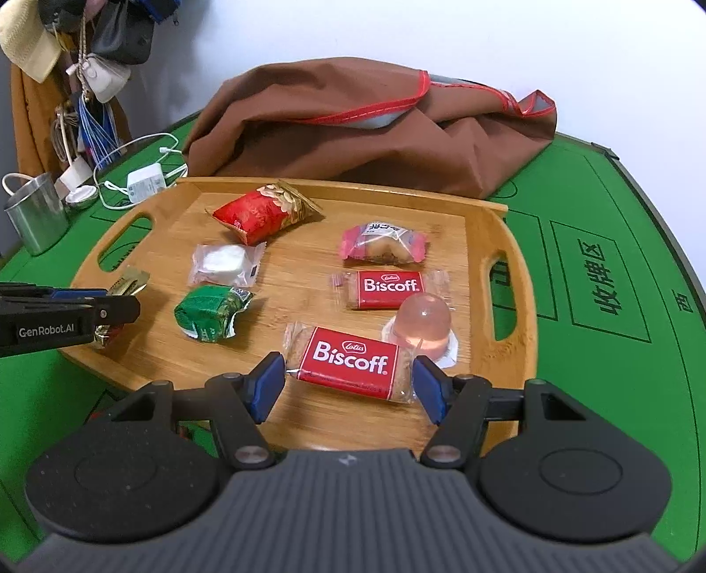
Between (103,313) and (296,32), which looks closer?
(103,313)

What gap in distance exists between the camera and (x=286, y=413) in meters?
0.173

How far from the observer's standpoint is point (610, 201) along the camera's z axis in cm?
36.9

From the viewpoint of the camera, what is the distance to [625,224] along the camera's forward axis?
0.327m

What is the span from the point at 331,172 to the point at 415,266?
136 mm

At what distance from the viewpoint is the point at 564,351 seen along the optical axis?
0.666 ft

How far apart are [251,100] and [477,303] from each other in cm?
30.3

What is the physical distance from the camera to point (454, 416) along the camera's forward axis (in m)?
0.072

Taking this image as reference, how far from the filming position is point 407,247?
0.239m

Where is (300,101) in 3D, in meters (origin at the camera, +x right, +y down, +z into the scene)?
(-0.047, -0.181, 0.293)

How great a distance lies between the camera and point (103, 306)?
15.6cm

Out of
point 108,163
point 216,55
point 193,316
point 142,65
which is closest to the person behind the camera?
point 193,316

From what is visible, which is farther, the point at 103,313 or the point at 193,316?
the point at 193,316

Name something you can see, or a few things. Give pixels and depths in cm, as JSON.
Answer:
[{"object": "wooden tray", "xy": [505, 232], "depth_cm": 23.7}, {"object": "red packet", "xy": [260, 214], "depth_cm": 25.8}, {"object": "Biscoff biscuit", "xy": [388, 289], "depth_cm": 22.7}, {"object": "green packet", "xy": [209, 310], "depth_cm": 19.0}, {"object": "pink jelly cup", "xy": [421, 324], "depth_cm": 18.4}, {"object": "pink packet", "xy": [384, 243], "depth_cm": 24.4}]

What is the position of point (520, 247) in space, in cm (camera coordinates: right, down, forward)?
(16.9, -3.4, 29.0)

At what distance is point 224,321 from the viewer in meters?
0.188

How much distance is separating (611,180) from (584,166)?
5.9 cm

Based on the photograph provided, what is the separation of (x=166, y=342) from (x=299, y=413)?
0.367 feet
